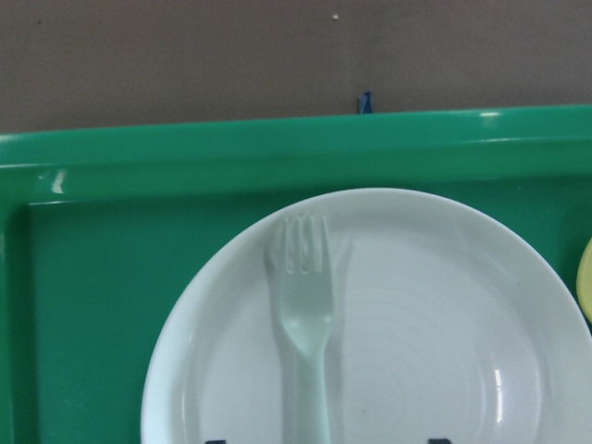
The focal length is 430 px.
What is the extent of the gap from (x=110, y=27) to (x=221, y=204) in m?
0.096

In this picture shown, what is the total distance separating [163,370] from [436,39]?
7.47 inches

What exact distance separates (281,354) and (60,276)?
0.340 ft

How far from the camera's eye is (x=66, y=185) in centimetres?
17.7

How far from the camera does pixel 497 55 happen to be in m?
0.202

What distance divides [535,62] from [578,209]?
72mm

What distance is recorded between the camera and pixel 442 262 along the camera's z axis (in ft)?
0.617

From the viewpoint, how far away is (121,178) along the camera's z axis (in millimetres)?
177

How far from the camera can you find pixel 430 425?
0.187 meters

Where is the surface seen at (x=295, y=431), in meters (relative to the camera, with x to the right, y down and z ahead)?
(0.000, 0.089, 0.184)

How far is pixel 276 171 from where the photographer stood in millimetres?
180

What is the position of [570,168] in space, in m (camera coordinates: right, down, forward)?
(0.123, -0.025, 0.192)

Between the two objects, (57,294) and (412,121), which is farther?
(57,294)

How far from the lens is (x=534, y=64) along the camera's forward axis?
20.3 cm

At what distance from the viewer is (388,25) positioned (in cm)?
20.0

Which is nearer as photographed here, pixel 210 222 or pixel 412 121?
pixel 412 121

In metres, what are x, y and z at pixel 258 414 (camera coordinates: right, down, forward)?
(-0.016, 0.082, 0.184)

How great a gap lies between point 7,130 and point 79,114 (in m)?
0.033

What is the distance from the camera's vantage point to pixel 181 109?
0.196 meters

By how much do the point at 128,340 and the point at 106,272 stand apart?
0.032 meters
